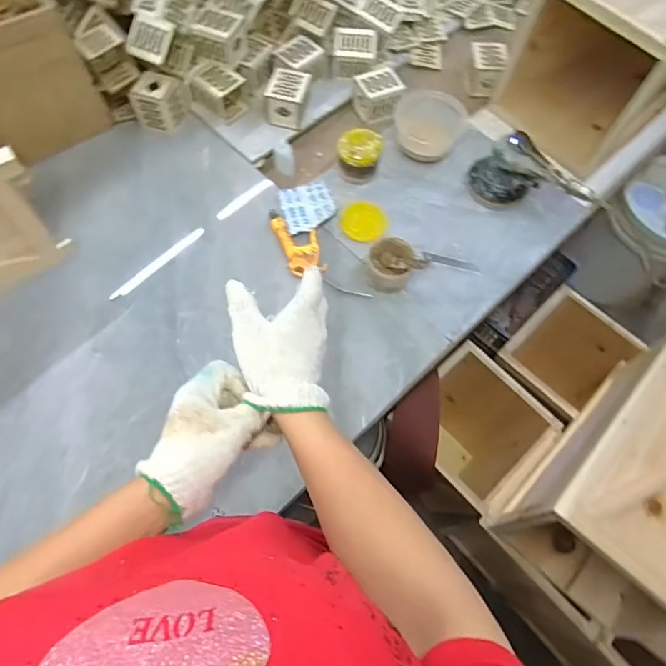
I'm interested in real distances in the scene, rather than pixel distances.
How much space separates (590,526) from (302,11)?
40.94 inches

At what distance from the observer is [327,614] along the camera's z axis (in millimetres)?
203

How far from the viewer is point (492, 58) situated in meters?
0.942

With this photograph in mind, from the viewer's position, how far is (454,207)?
857 mm

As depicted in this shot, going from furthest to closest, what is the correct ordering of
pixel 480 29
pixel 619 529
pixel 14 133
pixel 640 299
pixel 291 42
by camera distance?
pixel 640 299 > pixel 480 29 > pixel 291 42 > pixel 14 133 > pixel 619 529

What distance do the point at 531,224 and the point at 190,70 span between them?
0.693 m

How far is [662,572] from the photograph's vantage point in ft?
1.977

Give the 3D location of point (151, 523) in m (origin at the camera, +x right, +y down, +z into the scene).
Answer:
(-0.137, 0.144, 0.352)

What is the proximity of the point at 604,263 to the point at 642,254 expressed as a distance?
0.112 m

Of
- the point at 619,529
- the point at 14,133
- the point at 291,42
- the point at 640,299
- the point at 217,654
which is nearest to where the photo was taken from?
the point at 217,654

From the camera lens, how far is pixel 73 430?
67.6 centimetres

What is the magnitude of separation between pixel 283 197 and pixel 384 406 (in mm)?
425

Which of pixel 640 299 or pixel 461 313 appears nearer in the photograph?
pixel 461 313

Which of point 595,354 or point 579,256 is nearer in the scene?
point 595,354

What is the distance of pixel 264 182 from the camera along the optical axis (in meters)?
0.864

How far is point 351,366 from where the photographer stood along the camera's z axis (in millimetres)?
726

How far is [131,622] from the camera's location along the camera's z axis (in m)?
0.202

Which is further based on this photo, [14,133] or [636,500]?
[14,133]

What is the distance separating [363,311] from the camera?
0.768 metres

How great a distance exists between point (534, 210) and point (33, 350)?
0.888 metres

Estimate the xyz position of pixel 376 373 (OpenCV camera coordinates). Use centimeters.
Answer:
(6.7, 6.3, 72.0)

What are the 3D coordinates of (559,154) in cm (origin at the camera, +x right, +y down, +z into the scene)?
(43.1, -34.0, 88.5)

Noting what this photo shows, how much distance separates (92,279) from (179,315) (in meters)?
0.164
